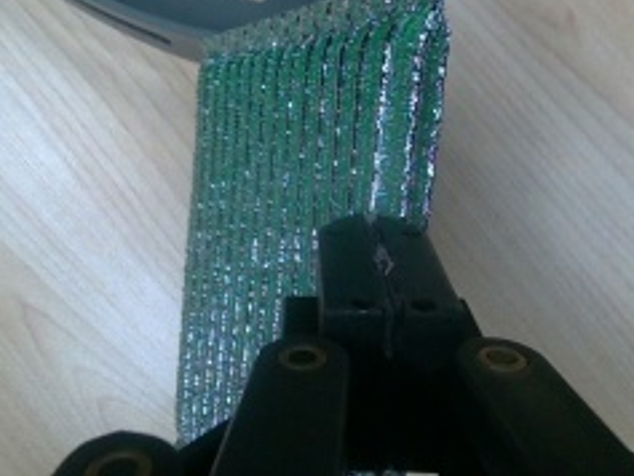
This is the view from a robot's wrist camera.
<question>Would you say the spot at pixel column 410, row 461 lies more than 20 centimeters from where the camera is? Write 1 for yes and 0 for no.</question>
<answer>0</answer>
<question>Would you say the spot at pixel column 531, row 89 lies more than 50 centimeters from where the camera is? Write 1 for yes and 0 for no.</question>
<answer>0</answer>
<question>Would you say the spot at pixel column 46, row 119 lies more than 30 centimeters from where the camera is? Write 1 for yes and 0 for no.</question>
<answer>0</answer>
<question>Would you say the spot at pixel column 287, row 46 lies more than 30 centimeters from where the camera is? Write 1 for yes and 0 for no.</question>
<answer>0</answer>
